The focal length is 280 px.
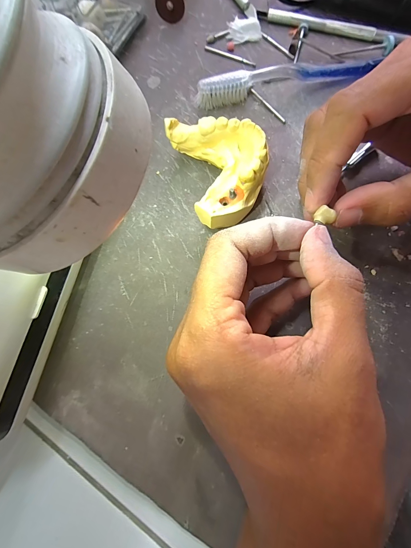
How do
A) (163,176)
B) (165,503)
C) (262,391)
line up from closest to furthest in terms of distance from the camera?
(262,391) < (165,503) < (163,176)

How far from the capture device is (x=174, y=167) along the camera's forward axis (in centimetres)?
18.9

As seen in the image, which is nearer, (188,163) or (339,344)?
(339,344)

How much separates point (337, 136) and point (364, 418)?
0.104 meters

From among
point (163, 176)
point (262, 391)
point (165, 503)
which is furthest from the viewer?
point (163, 176)

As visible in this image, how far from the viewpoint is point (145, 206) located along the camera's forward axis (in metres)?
0.185

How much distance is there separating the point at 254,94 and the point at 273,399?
204 millimetres

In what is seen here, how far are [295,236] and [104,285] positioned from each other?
12.1 centimetres

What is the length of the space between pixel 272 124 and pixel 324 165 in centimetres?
10.4

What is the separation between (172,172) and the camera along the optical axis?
0.189 meters

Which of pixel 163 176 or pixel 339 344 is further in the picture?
pixel 163 176

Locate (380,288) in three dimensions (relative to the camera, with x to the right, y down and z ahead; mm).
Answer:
(109, 8, 167)

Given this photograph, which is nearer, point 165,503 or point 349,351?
point 349,351

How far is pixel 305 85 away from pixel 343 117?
128mm

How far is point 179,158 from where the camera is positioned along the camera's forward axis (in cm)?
19.0

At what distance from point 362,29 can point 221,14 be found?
0.383 feet

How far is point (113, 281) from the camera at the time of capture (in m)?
0.177

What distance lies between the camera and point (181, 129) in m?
0.169

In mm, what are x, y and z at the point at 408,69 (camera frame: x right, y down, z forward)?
(76, -77, 91)

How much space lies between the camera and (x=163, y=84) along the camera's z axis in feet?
0.663

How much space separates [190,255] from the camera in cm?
17.8

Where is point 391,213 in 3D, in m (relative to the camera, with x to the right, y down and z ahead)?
(0.081, -0.027, 0.112)

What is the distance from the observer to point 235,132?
0.534 feet
